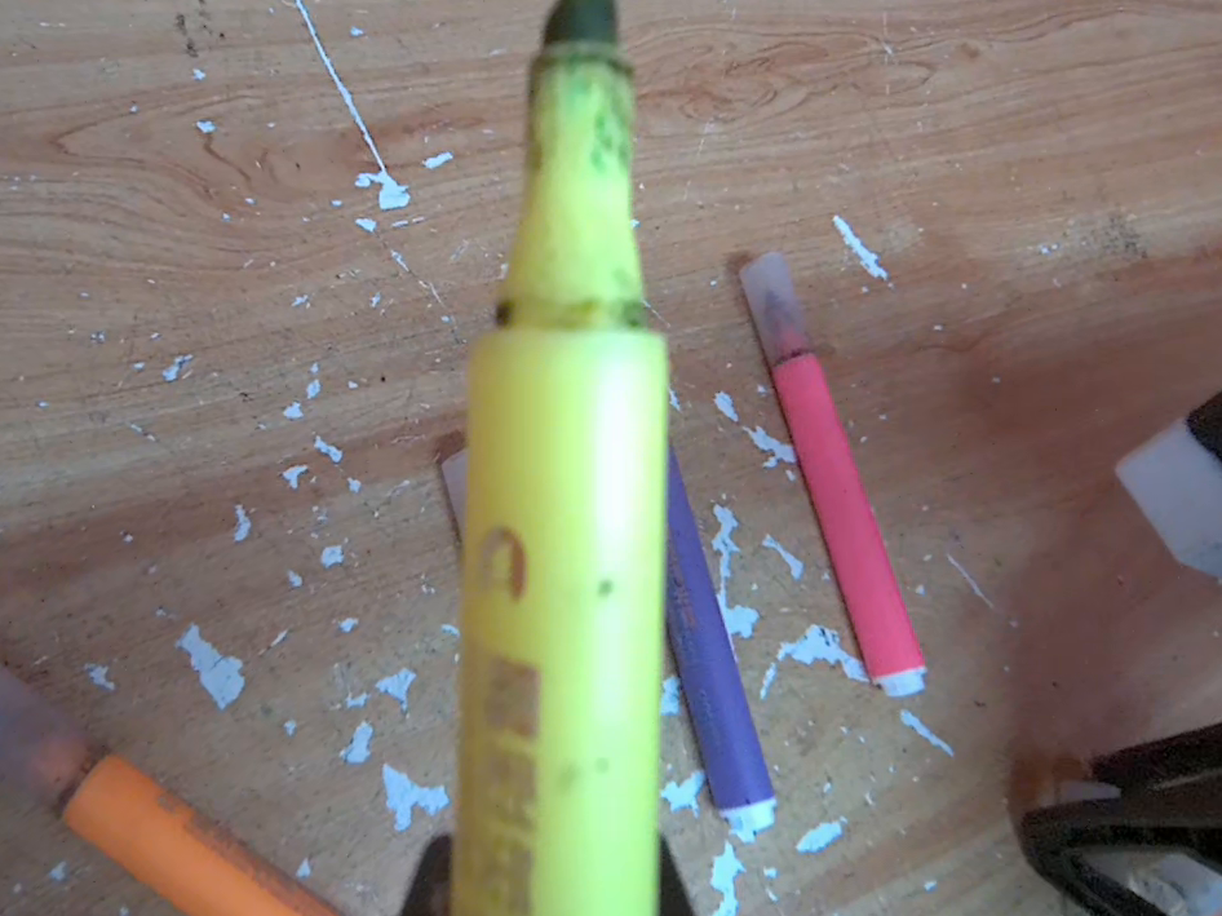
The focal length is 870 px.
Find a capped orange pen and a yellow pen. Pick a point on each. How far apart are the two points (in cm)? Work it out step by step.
Capped orange pen: pixel (203, 884), depth ≈ 18.3 cm
Yellow pen: pixel (558, 645), depth ≈ 5.8 cm
Offset in the image plane ≈ 10.8 cm
Depth offset = 18.3 − 5.8 = 12.5 cm
Total distance = √(offset in the image plane² + depth offset²) = √(10.8² + 12.5²) = 16.5 cm
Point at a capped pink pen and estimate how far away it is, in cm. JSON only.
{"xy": [842, 529], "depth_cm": 26.4}
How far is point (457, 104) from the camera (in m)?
0.29
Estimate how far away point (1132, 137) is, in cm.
39.7
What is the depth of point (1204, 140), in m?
0.41
